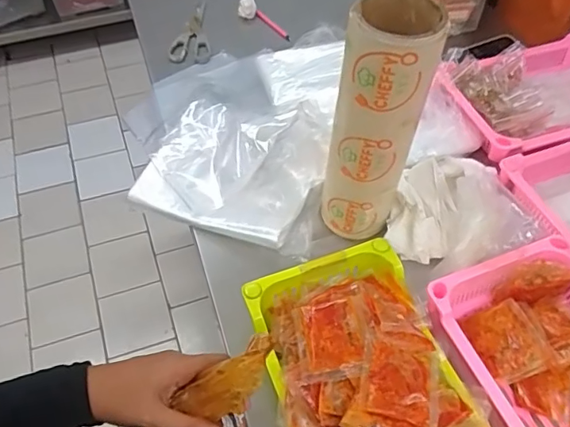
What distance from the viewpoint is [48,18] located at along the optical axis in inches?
72.42

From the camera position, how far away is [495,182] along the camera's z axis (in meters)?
0.716

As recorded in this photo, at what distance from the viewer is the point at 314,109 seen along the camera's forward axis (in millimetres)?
769

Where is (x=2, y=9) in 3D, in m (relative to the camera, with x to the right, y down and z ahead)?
(-1.006, -0.726, 1.769)

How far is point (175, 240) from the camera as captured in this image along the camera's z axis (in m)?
1.565

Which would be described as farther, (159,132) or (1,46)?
(1,46)

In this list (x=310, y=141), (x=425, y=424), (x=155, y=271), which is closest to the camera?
(x=425, y=424)

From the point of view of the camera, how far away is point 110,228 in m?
1.579

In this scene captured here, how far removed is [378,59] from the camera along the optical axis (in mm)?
469

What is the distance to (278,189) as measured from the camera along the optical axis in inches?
27.97

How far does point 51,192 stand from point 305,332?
1345mm

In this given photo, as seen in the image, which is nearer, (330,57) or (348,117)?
(348,117)

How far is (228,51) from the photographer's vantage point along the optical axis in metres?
0.930

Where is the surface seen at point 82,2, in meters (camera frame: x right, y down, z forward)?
(-0.757, -0.789, 1.871)

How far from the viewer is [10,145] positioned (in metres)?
1.748

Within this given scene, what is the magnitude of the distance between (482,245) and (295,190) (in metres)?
0.246

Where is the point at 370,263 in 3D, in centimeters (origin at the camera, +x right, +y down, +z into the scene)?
(10.3, 6.1, 61.7)

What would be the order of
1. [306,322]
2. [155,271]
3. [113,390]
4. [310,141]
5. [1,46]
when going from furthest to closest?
1. [1,46]
2. [155,271]
3. [310,141]
4. [306,322]
5. [113,390]

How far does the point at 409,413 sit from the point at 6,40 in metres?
1.956

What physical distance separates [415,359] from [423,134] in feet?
1.175

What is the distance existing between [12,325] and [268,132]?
1.095 meters

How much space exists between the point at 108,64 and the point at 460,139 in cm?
162.5
